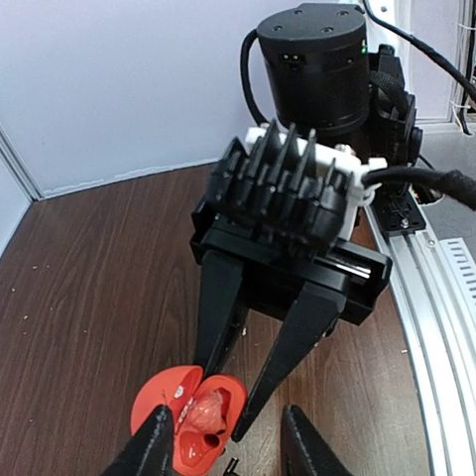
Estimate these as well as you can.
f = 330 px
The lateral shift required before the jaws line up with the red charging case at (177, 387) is 20 mm left.
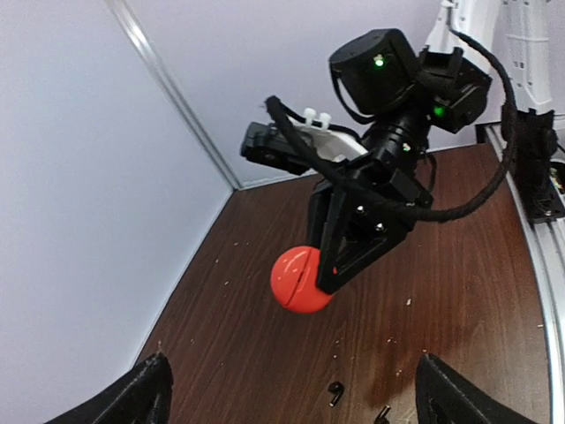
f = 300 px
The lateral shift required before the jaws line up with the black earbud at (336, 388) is 55 mm right.
